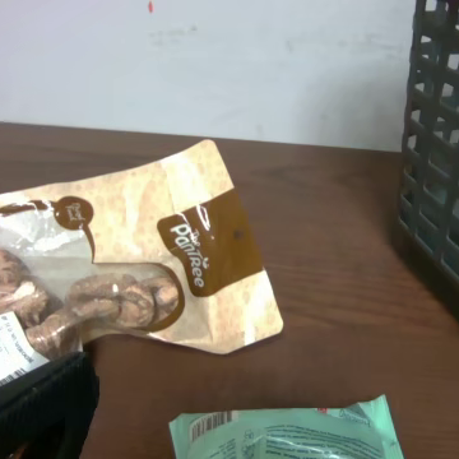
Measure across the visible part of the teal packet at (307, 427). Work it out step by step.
Real size ~ 12.4 cm
Opposite edges: (170, 427), (393, 427)
Size in the image = 393 - 170 = 223 px
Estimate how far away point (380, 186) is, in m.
0.509
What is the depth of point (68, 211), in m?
0.277
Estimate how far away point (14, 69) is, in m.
0.565
